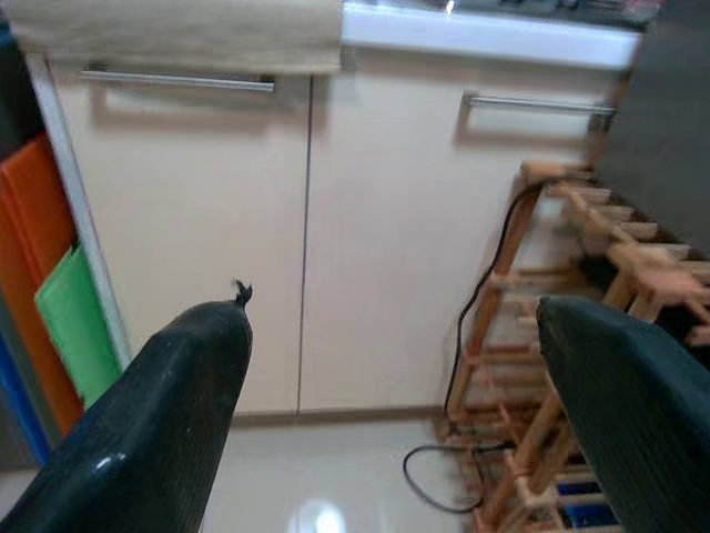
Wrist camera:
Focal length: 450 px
please estimate depth for the spot at pixel 104,104
Report lengths in m.
0.521 m
Verify: the spot at pixel 307,327 has smaller depth from the camera than the spot at pixel 472,414. Yes or no?
yes
Which one is closer to the lens, the spot at pixel 662,30 or the spot at pixel 668,394, in this image?
the spot at pixel 668,394
what is distance of the spot at pixel 601,176 to the camera
Report lengths in m.
0.608 m
